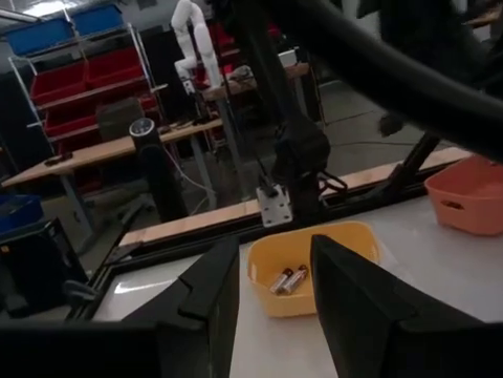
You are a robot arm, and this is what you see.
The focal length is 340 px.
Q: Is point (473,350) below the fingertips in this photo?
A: yes
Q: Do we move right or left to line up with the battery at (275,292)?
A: right
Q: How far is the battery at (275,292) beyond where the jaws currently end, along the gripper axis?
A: ~0.260 m
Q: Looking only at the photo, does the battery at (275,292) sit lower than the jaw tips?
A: yes
